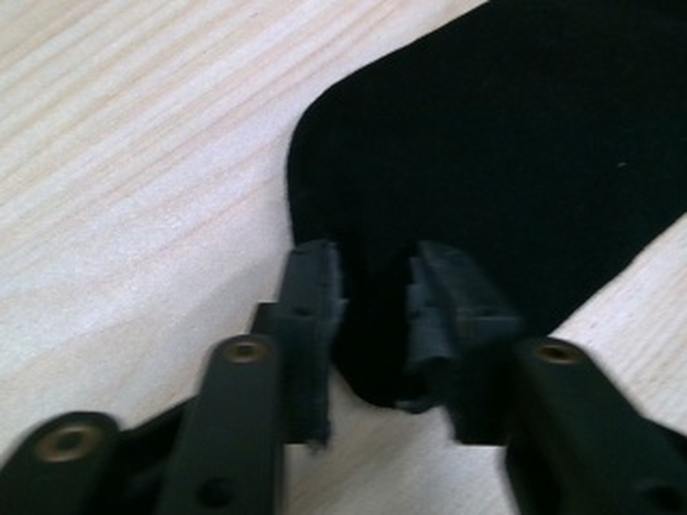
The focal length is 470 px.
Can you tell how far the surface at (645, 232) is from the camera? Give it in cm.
12.7
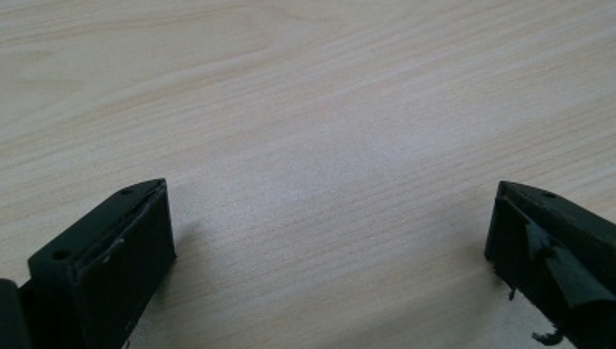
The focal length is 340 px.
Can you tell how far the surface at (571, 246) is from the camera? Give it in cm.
6.2
